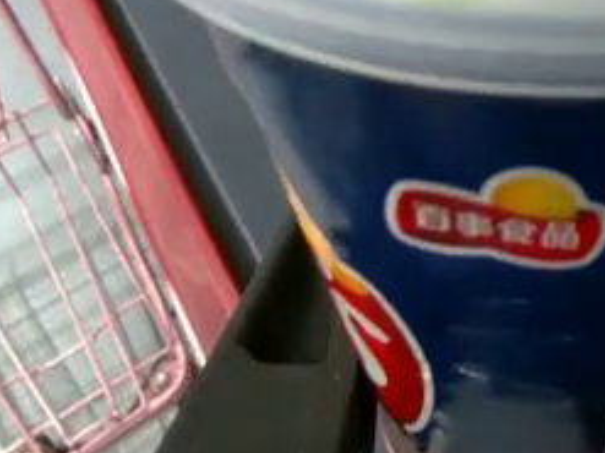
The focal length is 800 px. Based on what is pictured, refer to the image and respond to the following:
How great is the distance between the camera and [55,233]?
1.408 metres

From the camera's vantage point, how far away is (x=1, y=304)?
4.483ft

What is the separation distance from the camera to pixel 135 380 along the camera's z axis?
120.6cm

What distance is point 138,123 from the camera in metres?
0.322

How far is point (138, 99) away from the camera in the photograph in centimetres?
32.9

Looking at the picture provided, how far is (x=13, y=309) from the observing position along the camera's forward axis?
1352 millimetres

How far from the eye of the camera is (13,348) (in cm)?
130.9

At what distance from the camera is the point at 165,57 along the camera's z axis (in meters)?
0.327

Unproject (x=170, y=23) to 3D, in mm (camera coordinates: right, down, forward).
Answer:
(-52, -83, 338)

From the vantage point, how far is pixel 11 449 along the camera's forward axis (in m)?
1.178
